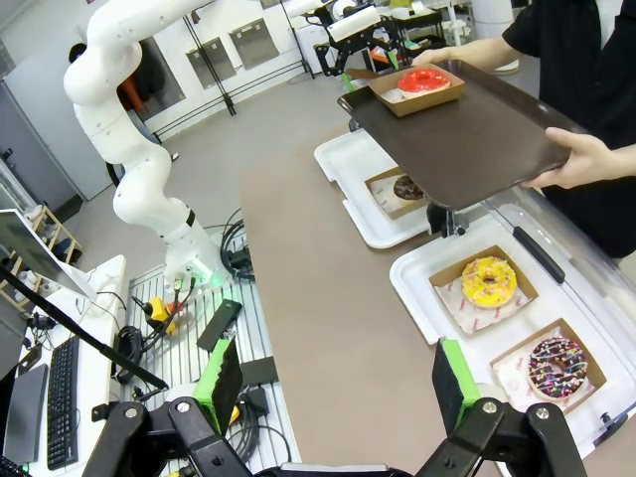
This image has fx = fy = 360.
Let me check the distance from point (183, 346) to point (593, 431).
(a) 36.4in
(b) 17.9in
(a)
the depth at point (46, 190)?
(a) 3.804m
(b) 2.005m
(a)
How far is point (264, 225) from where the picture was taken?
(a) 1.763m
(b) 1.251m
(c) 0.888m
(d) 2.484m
(c)
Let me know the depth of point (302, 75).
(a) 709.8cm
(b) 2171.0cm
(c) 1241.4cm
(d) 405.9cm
(d)
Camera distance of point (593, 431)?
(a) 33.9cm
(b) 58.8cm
(a)
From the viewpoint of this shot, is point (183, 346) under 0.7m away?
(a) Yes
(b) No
(b)
